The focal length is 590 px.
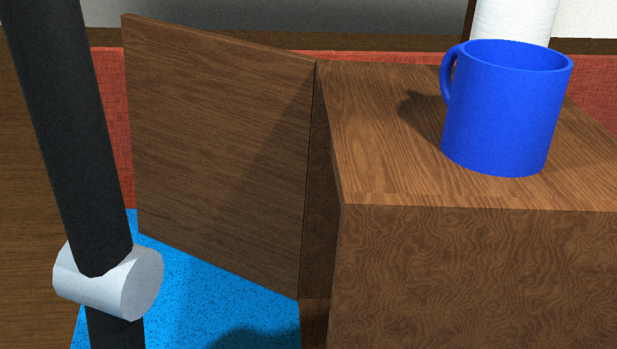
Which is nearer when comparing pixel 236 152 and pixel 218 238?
pixel 236 152

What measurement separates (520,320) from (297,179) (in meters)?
0.330

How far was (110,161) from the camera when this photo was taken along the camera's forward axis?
1.484ft

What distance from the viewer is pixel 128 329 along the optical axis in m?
0.538

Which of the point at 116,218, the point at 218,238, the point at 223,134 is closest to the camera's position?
the point at 116,218

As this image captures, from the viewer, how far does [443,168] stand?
42.0cm

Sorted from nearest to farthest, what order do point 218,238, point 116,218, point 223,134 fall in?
1. point 116,218
2. point 223,134
3. point 218,238

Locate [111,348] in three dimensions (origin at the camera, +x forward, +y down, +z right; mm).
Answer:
(539, 159, -179)

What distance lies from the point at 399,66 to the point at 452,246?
281 millimetres

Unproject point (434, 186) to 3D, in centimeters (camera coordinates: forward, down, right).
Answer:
(39.5, 0.8, 8.4)

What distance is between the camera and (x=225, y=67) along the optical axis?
2.227 ft

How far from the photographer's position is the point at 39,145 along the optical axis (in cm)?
43.1

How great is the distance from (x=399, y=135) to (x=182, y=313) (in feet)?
1.355

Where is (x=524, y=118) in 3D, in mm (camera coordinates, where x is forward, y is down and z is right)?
(393, -37, 143)

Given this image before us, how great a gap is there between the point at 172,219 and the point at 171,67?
0.224 meters

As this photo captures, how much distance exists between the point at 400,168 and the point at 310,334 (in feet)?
1.158

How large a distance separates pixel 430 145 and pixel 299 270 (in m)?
0.344

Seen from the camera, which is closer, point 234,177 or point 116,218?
point 116,218

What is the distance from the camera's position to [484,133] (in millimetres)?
404

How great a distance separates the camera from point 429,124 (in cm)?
48.8

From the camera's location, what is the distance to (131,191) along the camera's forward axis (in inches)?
40.16

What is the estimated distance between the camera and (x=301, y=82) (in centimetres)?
63.5
